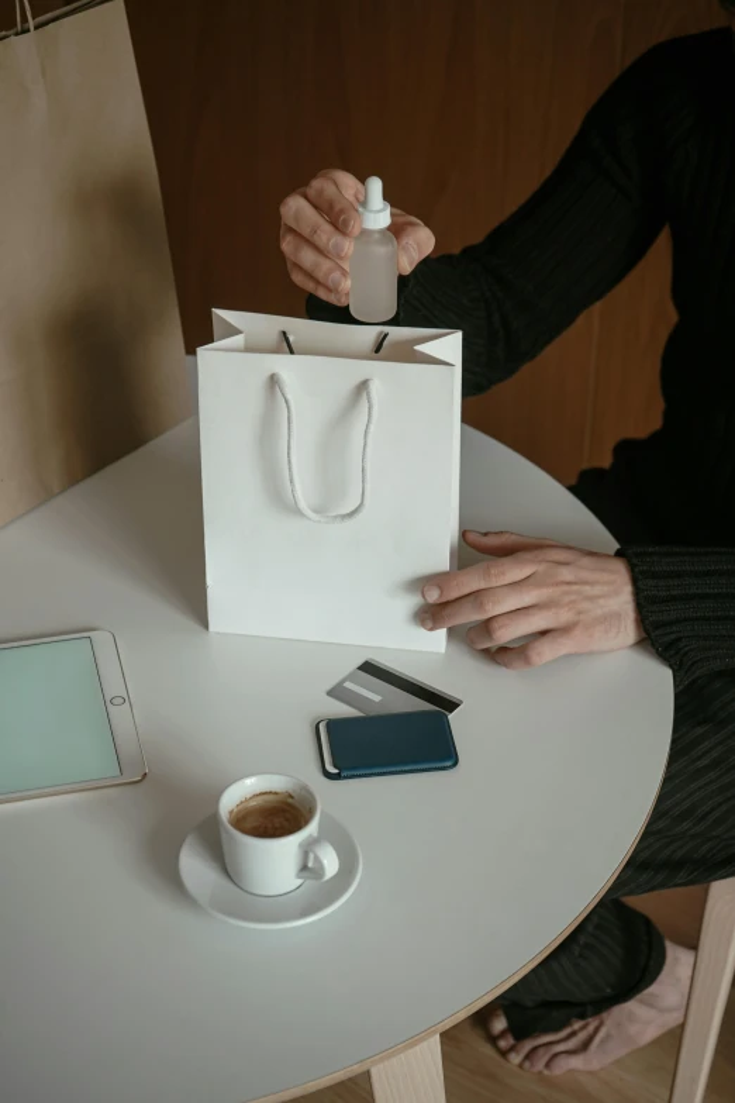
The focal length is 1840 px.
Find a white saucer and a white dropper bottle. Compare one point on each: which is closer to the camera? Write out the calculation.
White saucer: pixel (265, 907), depth ≈ 113.2 cm
White dropper bottle: pixel (373, 259), depth ≈ 140.5 cm
Comparison: 113.2 < 140.5
Closer: white saucer
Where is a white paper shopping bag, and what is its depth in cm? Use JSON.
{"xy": [328, 478], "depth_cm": 129.0}
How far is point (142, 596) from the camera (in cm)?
140.7
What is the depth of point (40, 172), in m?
1.45
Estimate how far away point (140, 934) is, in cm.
112.6
